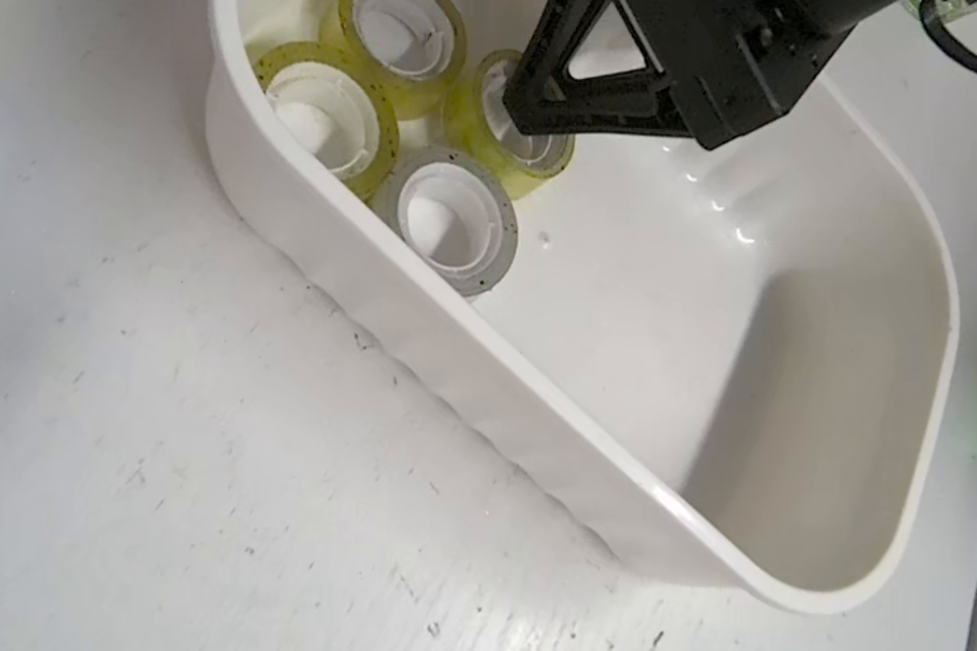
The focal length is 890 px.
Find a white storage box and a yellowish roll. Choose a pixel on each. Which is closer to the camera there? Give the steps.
White storage box: at (700, 364), depth ≈ 33.1 cm
Yellowish roll: at (524, 161), depth ≈ 28.6 cm
Depths: 28.6 < 33.1
Closer to the camera: yellowish roll
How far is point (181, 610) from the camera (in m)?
0.225
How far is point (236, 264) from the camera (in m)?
0.257
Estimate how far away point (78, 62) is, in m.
0.252
